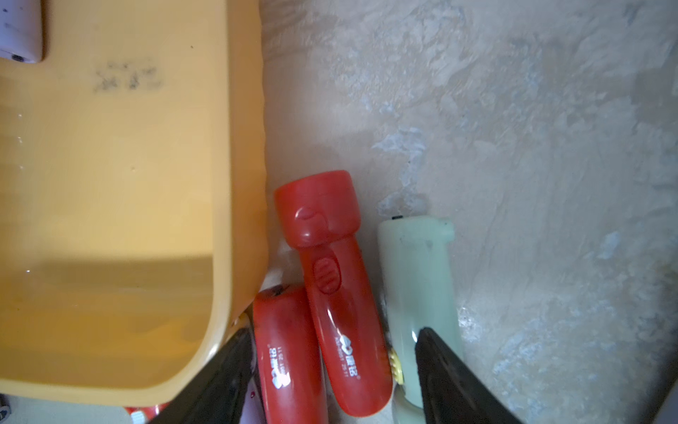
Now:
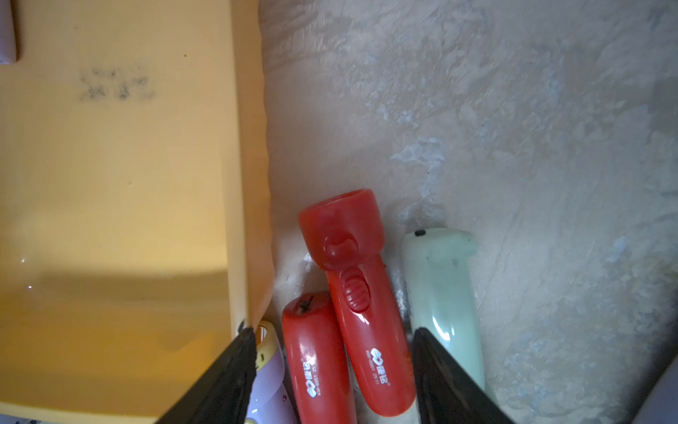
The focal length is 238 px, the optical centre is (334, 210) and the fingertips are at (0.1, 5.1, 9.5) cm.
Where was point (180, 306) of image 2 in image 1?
[163, 291]
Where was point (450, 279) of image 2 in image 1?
[424, 263]
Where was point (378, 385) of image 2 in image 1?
[347, 378]
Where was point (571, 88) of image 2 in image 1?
[550, 79]
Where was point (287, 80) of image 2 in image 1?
[276, 72]
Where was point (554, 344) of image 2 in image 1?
[547, 350]
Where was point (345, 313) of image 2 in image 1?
[315, 295]
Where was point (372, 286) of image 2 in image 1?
[343, 269]
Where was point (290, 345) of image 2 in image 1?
[258, 329]
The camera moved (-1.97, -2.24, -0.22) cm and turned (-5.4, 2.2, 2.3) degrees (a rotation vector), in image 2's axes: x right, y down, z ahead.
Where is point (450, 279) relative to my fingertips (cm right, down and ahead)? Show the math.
In image 1: (424, 263)
Lens distortion: small
Corrected for the turn = (424, 263) rotated by (5.4, -2.2, -2.3) degrees = (414, 236)
Shift in y = 236 - 279 = -43 px
Pixels from centre = 236 - 210 = 26 px
Depth = (focal length * move down - pixels from centre * move ahead) / shift = (238 * (-2.24) - 26 * (-0.22)) / (-43) = (-533.12 - (-5.72)) / (-43) = -527.4 / (-43) = 12.3 cm
Right of the camera: about 6.0 cm
Down from the camera: about 3.3 cm
From the fingertips = (right, down, depth) - fingertips = (6.0, 3.3, 12.3) - (0.1, 5.1, 9.5) = (5.9, -1.8, 2.8) cm
If I closed now, would that point be between the fingertips? no
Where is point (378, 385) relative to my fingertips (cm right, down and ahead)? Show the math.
In image 1: (347, 378)
Lens distortion: small
Corrected for the turn = (347, 378) rotated by (5.4, -2.2, -2.3) degrees = (343, 346)
Shift in y = 346 - 385 = -39 px
Pixels from centre = 346 - 210 = 136 px
Depth = (focal length * move down - pixels from centre * move ahead) / shift = (238 * (-2.24) - 136 * (-0.22)) / (-39) = (-533.12 - (-29.92)) / (-39) = -503.2 / (-39) = 12.9 cm
Right of the camera: about 2.4 cm
Down from the camera: about 8.9 cm
From the fingertips = (right, down, depth) - fingertips = (2.4, 8.9, 12.9) - (0.1, 5.1, 9.5) = (2.3, 3.8, 3.4) cm
If I closed now, would that point be between the fingertips? no
